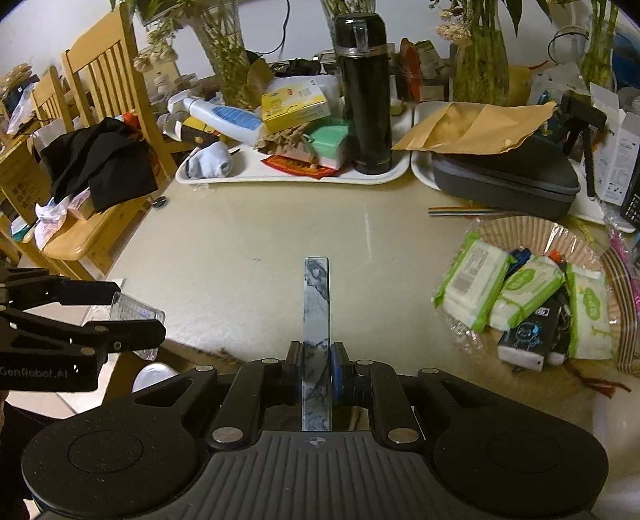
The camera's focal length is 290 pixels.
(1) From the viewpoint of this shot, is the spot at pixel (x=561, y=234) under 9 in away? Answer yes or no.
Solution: no
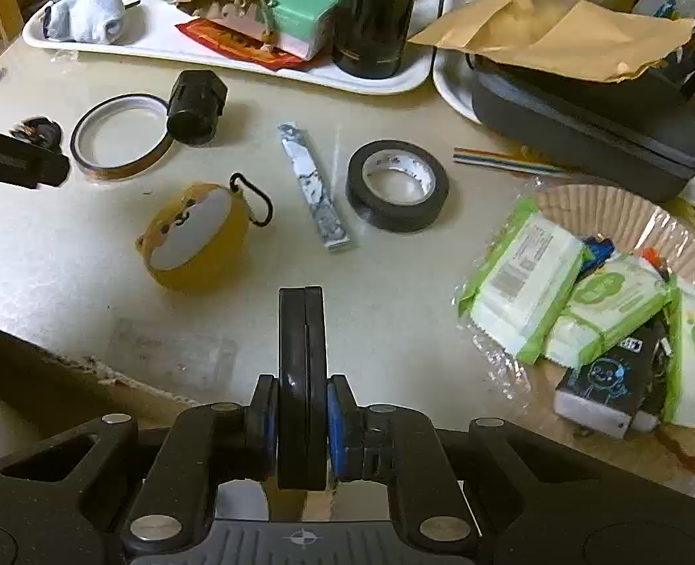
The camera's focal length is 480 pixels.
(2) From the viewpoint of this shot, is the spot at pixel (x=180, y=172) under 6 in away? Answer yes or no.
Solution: no
